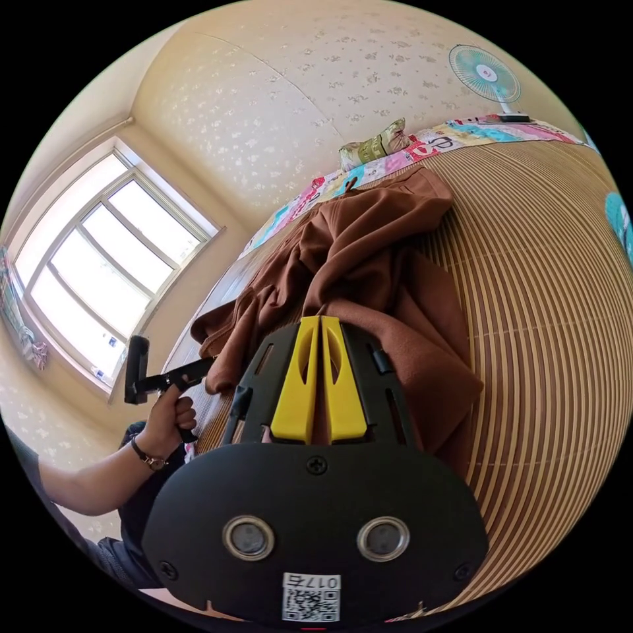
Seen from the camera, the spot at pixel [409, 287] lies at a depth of 5.7 inches.
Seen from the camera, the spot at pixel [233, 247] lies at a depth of 59.7 inches.
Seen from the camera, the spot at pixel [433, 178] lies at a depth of 8.6 inches.
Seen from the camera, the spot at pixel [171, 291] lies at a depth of 45.8 inches.
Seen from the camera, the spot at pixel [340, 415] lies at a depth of 2.5 inches.
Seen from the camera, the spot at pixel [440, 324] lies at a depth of 4.4 inches.
